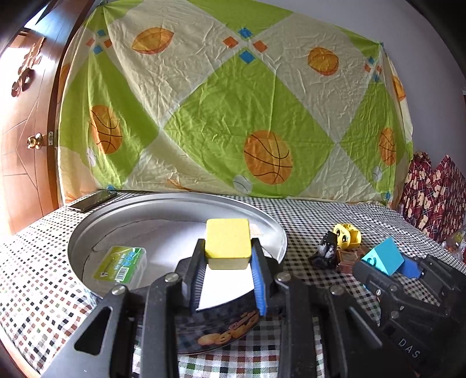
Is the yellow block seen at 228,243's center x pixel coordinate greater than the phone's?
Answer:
yes
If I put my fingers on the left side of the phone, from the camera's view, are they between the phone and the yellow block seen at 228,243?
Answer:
no
